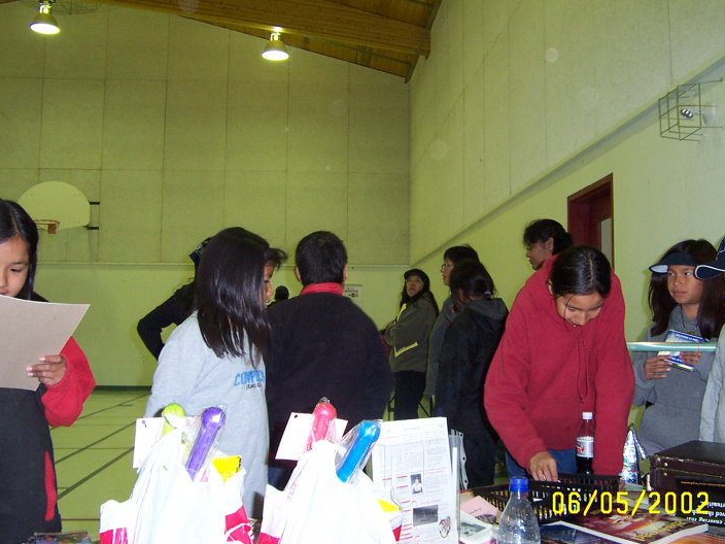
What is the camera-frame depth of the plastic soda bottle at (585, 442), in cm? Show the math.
Opposite edges: (585, 412), (585, 474)
True size across the line of sight ≈ 16.8 cm
Apparent size = 474 − 412 = 62 px
Focal length ≈ 570 px
Distance = focal length × true size ÷ apparent size = 570 × 16.8 ÷ 62 = 154.5 cm
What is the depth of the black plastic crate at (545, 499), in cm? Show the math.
Opposite edges: (482, 498), (619, 478)
True size across the line of sight ≈ 32.0 cm
Apparent size = √((619 − 482)² + (498 − 478)²) = 138 px
Distance = focal length × true size ÷ apparent size = 570 × 32.0 ÷ 138 = 132.2 cm
